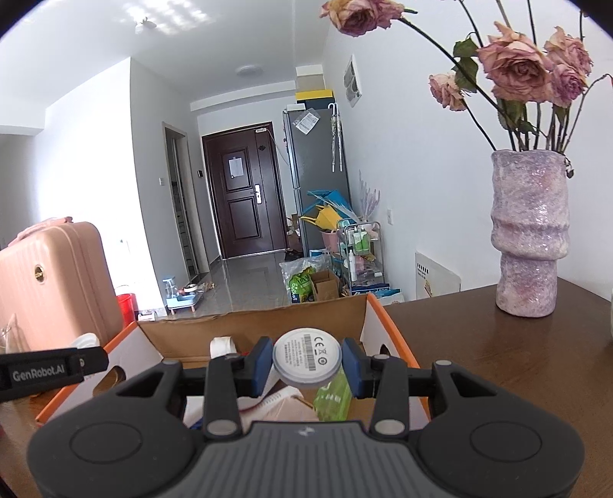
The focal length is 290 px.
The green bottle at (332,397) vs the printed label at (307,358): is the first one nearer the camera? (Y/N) N
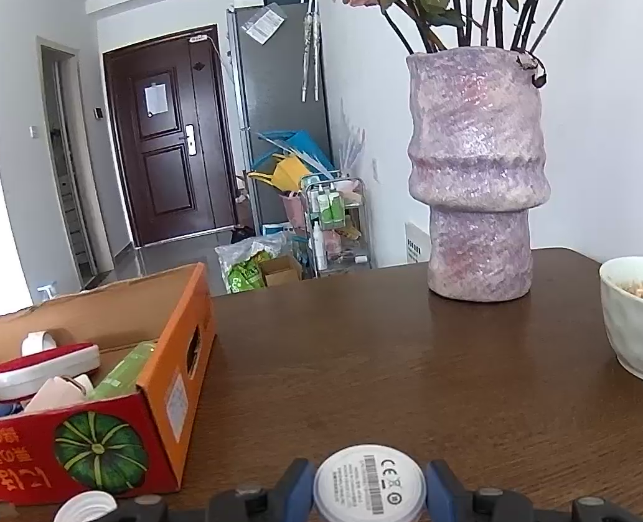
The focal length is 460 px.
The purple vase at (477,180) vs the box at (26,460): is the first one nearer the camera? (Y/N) N
